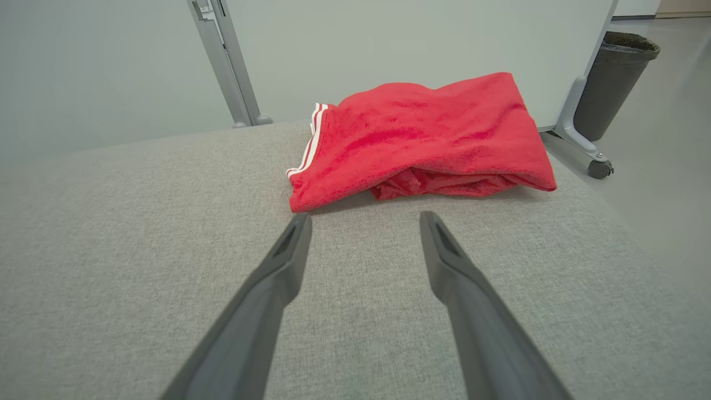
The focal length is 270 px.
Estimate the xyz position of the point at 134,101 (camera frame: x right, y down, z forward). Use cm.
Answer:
(-51.6, -22.3, 62.6)

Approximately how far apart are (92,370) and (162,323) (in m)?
0.044

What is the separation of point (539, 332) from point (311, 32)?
25.41 inches

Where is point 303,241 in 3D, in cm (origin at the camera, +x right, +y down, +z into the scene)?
(-1.7, 1.5, 9.0)

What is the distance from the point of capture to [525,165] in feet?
0.663

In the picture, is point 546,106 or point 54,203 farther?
point 546,106

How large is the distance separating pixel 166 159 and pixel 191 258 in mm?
172

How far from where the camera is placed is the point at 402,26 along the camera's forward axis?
60.1cm

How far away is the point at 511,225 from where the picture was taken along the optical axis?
0.627 feet

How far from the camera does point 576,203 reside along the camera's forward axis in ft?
0.659

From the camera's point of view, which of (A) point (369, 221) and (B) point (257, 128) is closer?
(A) point (369, 221)

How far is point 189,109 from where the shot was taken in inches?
25.84

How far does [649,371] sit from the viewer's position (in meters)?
0.123

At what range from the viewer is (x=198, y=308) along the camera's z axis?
0.560 ft

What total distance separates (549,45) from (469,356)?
2.829 feet

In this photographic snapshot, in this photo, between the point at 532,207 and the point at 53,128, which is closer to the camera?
the point at 532,207

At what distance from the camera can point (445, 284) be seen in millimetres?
81
